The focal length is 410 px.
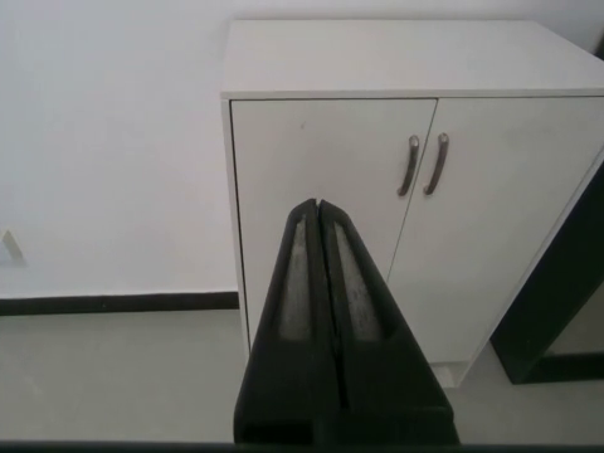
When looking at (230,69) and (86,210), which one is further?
(86,210)

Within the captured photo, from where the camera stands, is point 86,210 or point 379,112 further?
point 86,210

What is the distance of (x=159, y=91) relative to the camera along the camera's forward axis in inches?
33.09

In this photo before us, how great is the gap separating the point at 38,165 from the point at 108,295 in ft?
1.54

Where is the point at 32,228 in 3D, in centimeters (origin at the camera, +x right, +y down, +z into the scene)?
(-70.4, 0.5, 103.6)

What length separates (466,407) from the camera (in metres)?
1.17

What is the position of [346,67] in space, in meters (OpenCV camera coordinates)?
(0.063, -0.230, 0.598)

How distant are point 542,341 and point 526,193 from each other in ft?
1.83

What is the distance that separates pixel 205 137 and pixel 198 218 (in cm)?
23.9

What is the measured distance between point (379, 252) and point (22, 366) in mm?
1086

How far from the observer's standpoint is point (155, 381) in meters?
1.14

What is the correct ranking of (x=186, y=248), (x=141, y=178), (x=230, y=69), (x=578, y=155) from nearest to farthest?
(x=230, y=69) → (x=578, y=155) → (x=141, y=178) → (x=186, y=248)

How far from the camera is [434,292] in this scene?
2.829 feet

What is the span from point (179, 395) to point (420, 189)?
0.88 meters

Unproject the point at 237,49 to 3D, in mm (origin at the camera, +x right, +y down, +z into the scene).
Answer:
(-101, -275, 636)

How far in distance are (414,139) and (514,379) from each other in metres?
0.94

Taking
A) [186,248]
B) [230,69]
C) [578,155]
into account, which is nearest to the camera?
[230,69]

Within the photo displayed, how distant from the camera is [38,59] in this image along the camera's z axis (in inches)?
30.55

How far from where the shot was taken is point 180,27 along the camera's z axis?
0.77 m

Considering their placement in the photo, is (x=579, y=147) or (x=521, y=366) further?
(x=521, y=366)

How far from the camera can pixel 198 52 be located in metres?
0.80

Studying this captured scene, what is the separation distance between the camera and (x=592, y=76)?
2.001 ft

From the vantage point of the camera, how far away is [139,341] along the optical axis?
1.22 metres
